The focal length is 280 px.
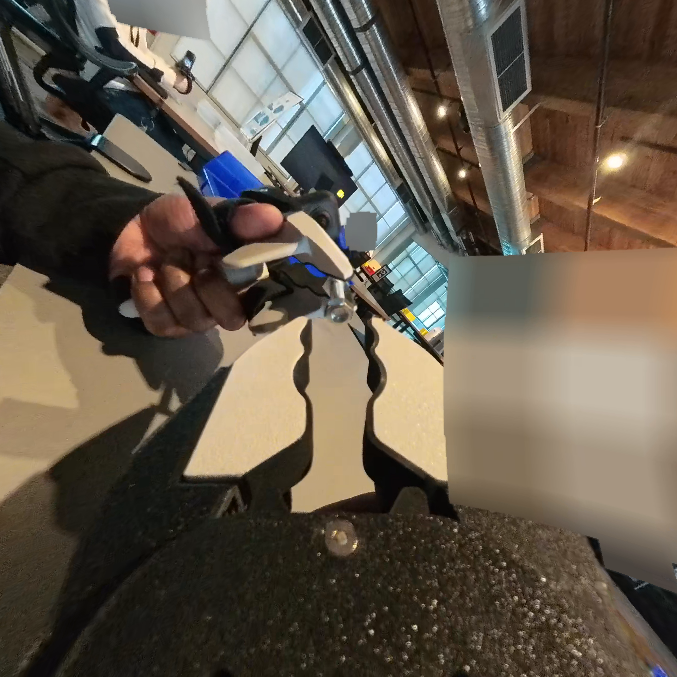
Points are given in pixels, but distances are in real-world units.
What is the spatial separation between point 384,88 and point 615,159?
337.8cm

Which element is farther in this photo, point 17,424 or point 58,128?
point 58,128

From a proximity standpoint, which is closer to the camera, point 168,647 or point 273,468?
point 168,647

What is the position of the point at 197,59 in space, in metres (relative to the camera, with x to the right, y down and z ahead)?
(-2.431, -4.822, 4.902)

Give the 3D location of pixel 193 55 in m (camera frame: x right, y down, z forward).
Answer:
(-0.809, -1.576, 1.584)

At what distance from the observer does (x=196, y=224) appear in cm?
18.7

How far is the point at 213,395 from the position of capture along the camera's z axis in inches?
3.19

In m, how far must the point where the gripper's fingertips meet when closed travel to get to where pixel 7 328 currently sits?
0.174

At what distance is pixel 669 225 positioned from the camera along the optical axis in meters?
2.727

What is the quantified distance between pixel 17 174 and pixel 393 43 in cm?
592.9

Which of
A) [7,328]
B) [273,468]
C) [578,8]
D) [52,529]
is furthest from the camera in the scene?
[578,8]

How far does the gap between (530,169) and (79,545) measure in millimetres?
5140

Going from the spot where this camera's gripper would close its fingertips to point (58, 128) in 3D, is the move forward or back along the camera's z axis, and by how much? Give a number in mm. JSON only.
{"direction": "forward", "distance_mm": 1520}

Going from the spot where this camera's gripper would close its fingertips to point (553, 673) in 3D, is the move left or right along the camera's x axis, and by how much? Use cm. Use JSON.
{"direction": "right", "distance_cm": 2.8}

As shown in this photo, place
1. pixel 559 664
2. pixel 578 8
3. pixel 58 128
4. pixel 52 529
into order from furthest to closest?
pixel 578 8, pixel 58 128, pixel 52 529, pixel 559 664

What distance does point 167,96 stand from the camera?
4.690 feet

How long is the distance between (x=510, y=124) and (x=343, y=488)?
366.3cm

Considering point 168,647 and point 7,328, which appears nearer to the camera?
point 168,647

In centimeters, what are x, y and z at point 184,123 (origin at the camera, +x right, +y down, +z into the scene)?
(-75.9, -106.4, 140.5)

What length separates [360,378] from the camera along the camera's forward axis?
0.539 m

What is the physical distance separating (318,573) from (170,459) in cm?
4.2

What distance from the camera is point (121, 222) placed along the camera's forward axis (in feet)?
0.640

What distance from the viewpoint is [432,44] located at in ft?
11.822

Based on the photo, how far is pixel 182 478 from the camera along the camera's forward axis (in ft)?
0.200

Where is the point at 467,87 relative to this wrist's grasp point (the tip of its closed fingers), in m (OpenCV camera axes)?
(1.169, -2.260, 2.425)

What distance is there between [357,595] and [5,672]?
12.9 cm

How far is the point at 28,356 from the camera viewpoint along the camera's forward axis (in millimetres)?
148
